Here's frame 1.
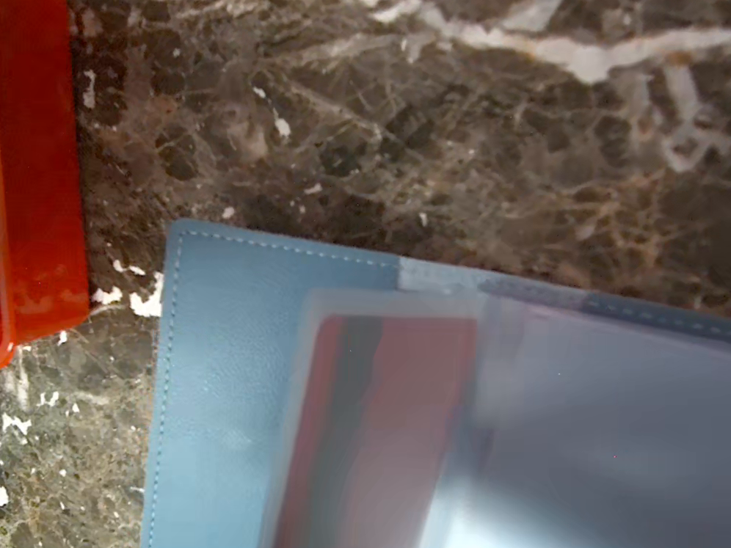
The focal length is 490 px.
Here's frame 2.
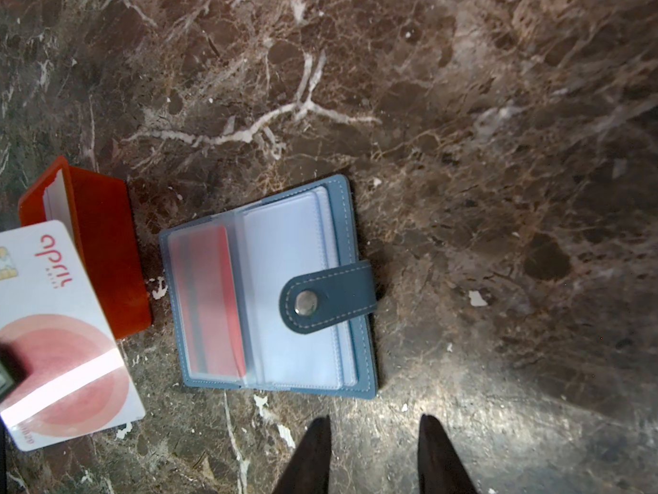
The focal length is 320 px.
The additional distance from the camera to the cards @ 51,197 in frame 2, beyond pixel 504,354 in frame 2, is 139 mm.
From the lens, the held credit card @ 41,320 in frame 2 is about 146 mm away.
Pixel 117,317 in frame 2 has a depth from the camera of 252 mm.
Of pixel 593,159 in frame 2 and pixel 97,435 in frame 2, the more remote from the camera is pixel 97,435 in frame 2.
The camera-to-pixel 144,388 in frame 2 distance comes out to 285 mm.
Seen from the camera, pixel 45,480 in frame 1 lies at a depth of 181 mm.
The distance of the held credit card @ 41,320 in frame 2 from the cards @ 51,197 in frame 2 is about 156 mm.
